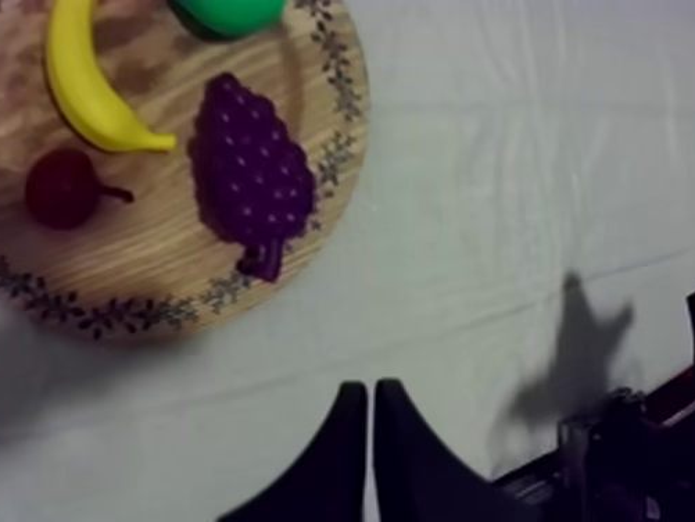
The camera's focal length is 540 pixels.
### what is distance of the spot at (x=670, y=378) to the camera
59 centimetres.

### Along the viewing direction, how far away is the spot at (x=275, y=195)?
34 centimetres.

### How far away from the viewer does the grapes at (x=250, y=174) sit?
34 centimetres.

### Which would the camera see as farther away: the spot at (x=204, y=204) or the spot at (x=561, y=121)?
The spot at (x=561, y=121).

